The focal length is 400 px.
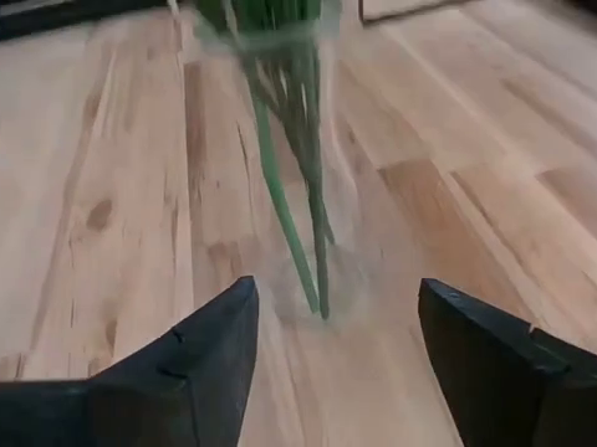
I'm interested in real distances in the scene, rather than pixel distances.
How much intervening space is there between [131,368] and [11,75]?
58.5 cm

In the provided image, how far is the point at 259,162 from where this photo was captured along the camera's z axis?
0.307 meters

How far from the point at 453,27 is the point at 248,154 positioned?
269mm

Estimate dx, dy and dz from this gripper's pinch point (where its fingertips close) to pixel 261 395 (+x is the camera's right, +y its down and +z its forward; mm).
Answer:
(-30, 61, 77)

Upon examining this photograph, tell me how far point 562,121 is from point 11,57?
64.5 centimetres

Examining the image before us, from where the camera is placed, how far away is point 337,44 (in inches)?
16.86

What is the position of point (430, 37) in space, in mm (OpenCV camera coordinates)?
(135, -190, 406)

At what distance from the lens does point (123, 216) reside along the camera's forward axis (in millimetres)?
287

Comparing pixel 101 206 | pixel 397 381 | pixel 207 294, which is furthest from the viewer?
pixel 101 206

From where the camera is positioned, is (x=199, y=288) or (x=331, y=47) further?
(x=331, y=47)

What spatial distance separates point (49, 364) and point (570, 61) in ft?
1.453

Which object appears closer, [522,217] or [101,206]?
[522,217]

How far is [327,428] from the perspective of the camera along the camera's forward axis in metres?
0.172

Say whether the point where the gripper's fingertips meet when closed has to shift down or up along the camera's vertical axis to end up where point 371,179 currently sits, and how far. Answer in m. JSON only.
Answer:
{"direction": "up", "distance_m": 0.049}

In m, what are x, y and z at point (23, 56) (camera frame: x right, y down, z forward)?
(-0.366, -0.222, 0.538)

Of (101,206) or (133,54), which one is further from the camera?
(133,54)

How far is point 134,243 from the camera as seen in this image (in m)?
0.266

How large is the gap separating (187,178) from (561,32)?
37.2cm

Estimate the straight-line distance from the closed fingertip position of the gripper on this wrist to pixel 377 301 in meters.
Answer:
0.108

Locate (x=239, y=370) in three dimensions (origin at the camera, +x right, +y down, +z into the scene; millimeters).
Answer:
(-12, 31, 85)

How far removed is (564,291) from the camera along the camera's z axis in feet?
0.649

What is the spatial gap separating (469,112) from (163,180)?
0.795ft

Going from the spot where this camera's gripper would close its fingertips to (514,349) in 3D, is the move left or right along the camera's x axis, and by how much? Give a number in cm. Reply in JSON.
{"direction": "right", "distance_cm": 2.3}

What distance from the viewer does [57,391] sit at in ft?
0.116

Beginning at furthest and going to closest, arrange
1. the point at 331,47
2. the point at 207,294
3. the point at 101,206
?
1. the point at 331,47
2. the point at 101,206
3. the point at 207,294

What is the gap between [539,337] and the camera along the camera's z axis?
7.0cm

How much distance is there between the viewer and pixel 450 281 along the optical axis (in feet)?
0.696
